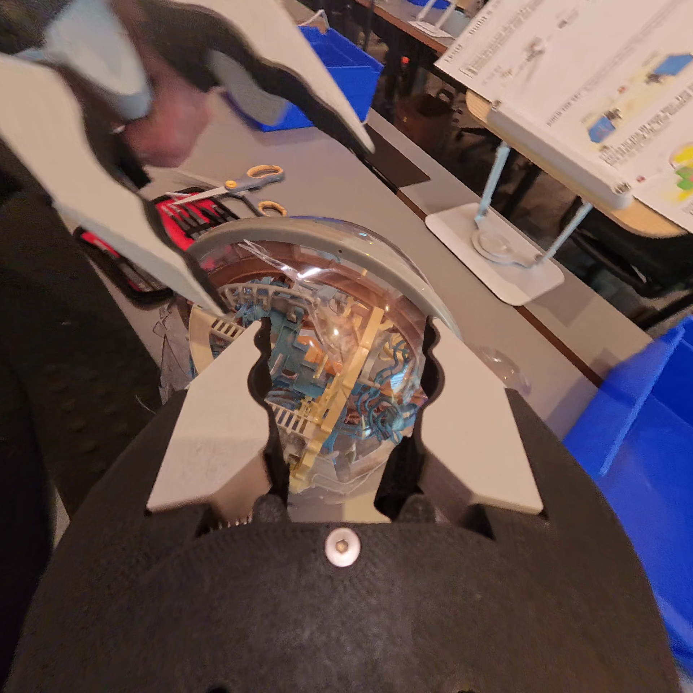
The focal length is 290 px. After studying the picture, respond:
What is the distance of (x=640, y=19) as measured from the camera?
13.00 inches

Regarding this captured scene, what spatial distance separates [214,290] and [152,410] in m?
0.20

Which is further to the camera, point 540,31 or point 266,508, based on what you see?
point 540,31

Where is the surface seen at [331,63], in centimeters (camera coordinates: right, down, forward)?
(-3.8, -69.5, 71.4)

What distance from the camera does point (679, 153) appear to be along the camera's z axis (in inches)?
12.07

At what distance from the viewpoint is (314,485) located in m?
0.17

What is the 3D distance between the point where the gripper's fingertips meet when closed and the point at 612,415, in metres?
0.30

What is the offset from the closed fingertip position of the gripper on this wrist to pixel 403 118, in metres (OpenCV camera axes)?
(0.421, -1.661, 1.989)

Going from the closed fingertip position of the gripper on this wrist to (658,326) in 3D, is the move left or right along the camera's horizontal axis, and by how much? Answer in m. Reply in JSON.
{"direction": "right", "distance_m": 1.824}

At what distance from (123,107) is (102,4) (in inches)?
1.22

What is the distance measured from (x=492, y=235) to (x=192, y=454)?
58.3 cm

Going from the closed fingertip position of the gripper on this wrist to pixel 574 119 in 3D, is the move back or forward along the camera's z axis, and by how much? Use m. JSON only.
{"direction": "forward", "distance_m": 0.200}

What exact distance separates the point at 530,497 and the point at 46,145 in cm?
17.1

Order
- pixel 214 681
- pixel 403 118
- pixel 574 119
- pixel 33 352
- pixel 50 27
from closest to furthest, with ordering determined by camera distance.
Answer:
pixel 214 681, pixel 50 27, pixel 33 352, pixel 574 119, pixel 403 118

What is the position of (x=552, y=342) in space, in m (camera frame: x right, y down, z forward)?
(0.301, -0.006, 0.425)

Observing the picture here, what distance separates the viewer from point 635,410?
10.07 inches

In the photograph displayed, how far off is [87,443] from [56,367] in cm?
8.4

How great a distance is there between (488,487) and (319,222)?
0.13 meters

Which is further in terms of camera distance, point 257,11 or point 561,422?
point 561,422

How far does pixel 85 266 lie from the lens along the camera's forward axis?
1.116ft

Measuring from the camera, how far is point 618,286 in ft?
6.05

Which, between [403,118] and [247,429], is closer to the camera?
[247,429]

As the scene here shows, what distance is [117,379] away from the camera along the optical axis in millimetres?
274

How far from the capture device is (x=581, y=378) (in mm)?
397

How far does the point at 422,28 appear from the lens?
5.311ft

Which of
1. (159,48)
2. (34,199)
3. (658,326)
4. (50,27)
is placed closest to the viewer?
(50,27)

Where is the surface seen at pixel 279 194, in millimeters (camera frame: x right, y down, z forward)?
(-114, -260, 496)
